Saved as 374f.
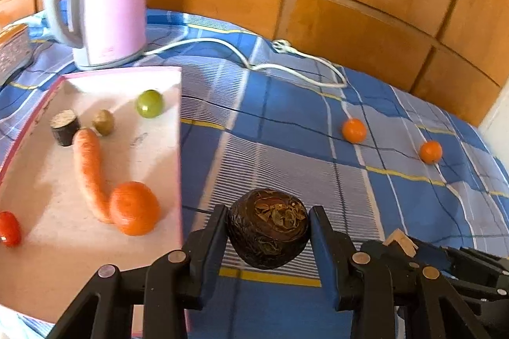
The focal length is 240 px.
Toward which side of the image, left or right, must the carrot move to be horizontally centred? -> right
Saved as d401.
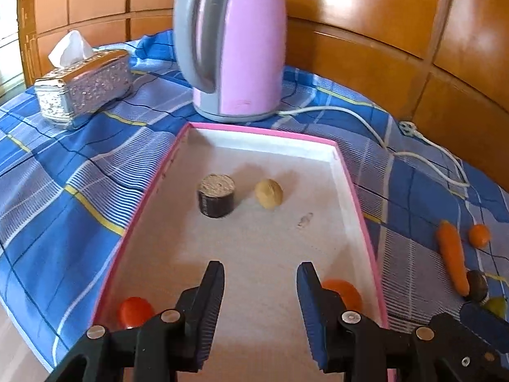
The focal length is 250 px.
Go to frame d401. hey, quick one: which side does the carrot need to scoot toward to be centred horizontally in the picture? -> left
